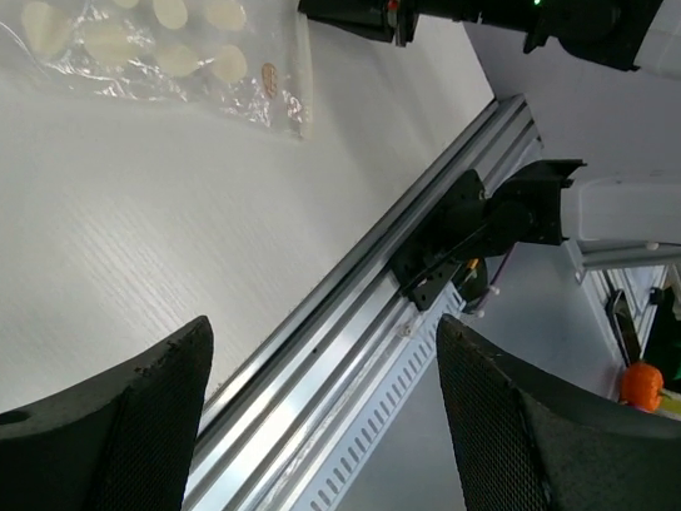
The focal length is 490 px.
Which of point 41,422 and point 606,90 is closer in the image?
point 41,422

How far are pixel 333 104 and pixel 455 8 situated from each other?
0.14 metres

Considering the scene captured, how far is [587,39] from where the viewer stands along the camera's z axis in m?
0.35

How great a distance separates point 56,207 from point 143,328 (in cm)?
9.3

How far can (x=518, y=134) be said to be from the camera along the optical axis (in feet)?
2.33

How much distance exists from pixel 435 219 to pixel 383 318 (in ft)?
0.43

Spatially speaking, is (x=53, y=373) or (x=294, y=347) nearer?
(x=53, y=373)

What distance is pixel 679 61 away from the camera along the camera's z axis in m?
0.34

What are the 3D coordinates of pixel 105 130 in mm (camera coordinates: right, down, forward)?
(-156, -83, 319)

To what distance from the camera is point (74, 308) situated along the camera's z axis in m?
0.29

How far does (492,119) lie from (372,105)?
25.3 centimetres

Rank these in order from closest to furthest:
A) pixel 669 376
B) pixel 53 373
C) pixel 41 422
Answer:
1. pixel 41 422
2. pixel 53 373
3. pixel 669 376

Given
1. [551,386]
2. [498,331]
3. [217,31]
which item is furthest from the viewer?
[498,331]

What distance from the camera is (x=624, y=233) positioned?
16.14 inches

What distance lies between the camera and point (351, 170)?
474mm

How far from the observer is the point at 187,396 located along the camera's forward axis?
0.398 ft

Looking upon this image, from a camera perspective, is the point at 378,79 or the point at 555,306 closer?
the point at 378,79

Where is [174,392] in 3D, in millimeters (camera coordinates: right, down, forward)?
(-39, 32, 112)

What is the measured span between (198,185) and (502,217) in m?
0.28

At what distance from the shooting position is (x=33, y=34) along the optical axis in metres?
0.30

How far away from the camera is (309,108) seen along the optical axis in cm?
44.5

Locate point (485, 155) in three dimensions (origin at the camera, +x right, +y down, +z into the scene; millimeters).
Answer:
(187, -130, 640)

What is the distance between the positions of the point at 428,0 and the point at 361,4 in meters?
0.06
